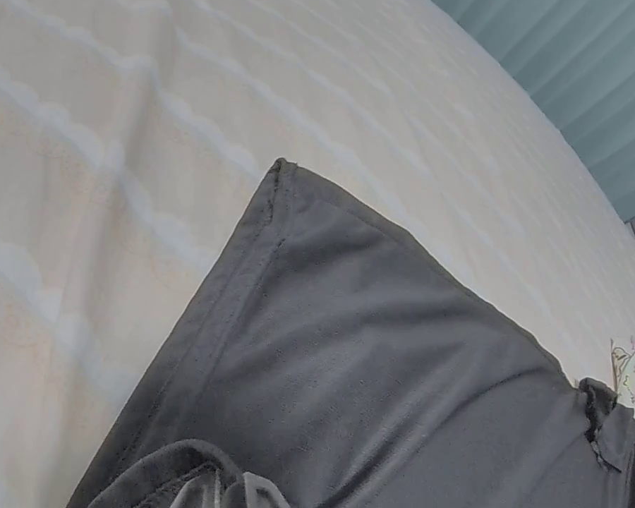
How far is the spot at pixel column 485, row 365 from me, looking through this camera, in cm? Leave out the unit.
26.5

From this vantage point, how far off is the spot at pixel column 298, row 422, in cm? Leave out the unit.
16.5

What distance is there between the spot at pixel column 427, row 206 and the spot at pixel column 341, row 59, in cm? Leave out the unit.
19.4

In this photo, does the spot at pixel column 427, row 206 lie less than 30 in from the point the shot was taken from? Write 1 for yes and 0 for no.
1

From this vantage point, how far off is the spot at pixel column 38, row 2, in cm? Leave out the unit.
20.9

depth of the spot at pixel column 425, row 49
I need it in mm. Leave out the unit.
612

